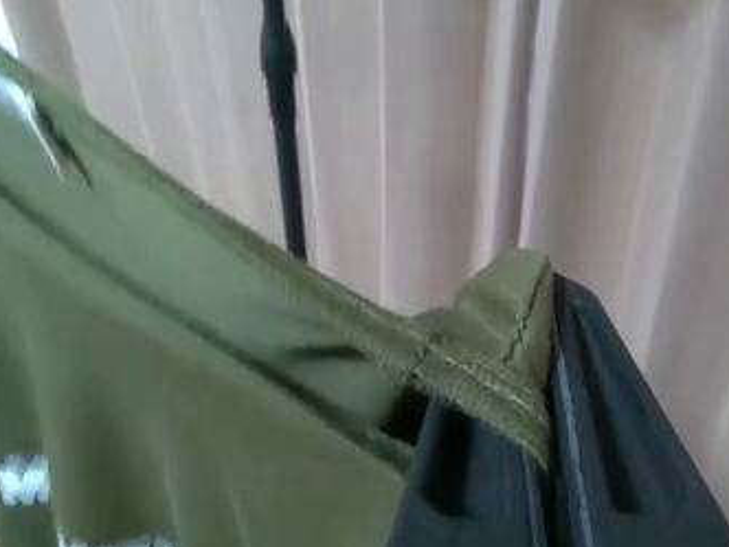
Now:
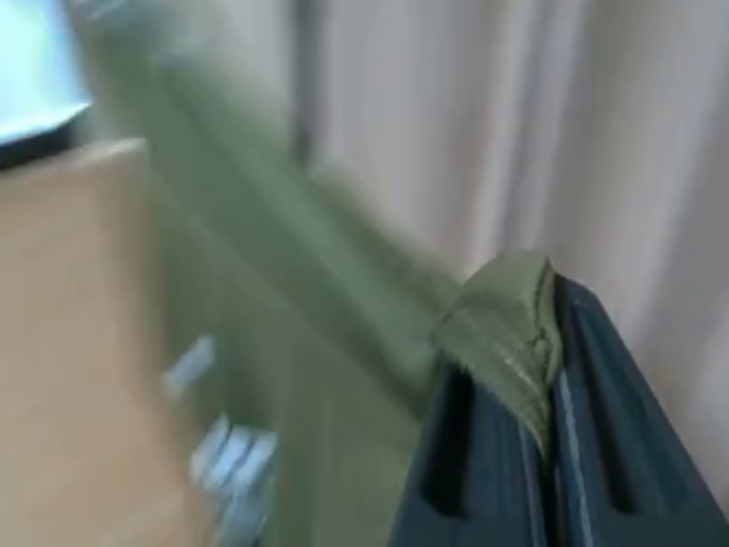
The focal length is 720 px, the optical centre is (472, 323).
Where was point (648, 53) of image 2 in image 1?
[631, 111]
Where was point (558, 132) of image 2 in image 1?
[548, 193]
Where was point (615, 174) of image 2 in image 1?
[609, 230]
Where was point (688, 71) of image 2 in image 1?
[672, 125]
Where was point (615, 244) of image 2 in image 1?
[616, 299]
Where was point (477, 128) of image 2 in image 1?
[466, 193]
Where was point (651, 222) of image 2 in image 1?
[649, 276]
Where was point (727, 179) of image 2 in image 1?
[723, 228]
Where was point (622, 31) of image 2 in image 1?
[602, 91]
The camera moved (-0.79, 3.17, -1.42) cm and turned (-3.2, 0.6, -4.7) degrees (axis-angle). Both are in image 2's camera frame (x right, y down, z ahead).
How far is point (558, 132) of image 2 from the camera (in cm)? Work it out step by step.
Match in image 1: (548, 193)
Lens distortion: small
Without the rotation = (548, 193) rotated by (3.2, -0.6, 4.7) degrees = (553, 158)
Parallax in y = 158 − 132 = 26 px
Pixels from centre = 158 − 323 = -165 px
Depth = (focal length × move down − pixels from centre × move ahead) ÷ parallax = (720 × 3.17 − (-165) × (-1.42)) ÷ 26 = (2282.4 − 234.3) ÷ 26 = 2048.1 ÷ 26 = 78.8 cm
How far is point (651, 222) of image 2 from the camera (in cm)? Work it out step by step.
Match in image 1: (649, 276)
Lens distortion: small
Without the rotation = (649, 276) rotated by (3.2, -0.6, 4.7) degrees = (647, 250)
Parallax in y = 250 − 222 = 28 px
Pixels from centre = 250 − 323 = -73 px
Depth = (focal length × move down − pixels from centre × move ahead) ÷ parallax = (720 × 3.17 − (-73) × (-1.42)) ÷ 28 = (2282.4 − 103.66) ÷ 28 = 2178.74 ÷ 28 = 77.8 cm
